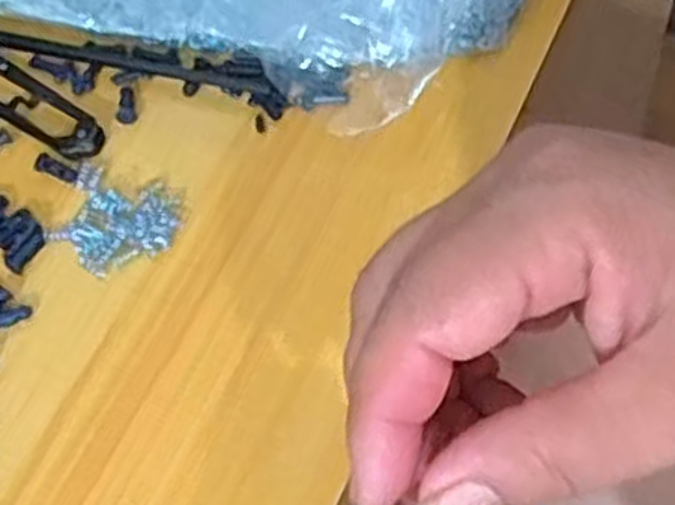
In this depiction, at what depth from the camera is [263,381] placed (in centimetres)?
32.0

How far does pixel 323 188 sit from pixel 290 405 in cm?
8.1

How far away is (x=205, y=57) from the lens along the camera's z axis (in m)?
0.383

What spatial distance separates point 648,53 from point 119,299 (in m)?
0.524

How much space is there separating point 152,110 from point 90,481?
0.463 feet

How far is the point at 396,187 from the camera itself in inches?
13.78

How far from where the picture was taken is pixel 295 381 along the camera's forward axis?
31.8 centimetres

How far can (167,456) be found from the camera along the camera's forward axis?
312mm

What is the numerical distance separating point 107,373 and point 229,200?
73mm

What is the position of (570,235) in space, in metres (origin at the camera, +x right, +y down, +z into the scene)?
(0.043, -0.003, 0.178)

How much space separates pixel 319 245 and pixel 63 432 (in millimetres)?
101

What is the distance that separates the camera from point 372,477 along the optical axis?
0.193 m

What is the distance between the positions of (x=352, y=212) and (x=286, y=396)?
70mm

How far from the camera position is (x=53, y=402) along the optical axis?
0.325 metres

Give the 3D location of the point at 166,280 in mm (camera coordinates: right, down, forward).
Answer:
(-58, 9, 342)

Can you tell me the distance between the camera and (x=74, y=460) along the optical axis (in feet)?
1.033

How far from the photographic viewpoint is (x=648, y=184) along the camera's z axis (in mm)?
178

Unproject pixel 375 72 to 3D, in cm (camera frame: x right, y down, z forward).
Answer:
(1.4, -6.5, 35.6)
